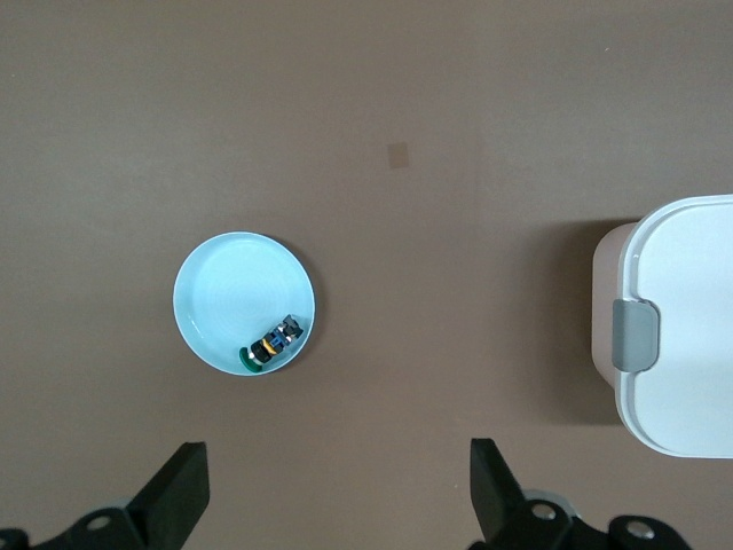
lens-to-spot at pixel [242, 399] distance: 60cm.
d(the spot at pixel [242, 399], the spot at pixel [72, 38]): 51cm.
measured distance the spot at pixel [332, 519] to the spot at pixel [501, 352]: 32cm.
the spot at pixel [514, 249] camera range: 54cm.
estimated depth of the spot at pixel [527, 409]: 56cm.
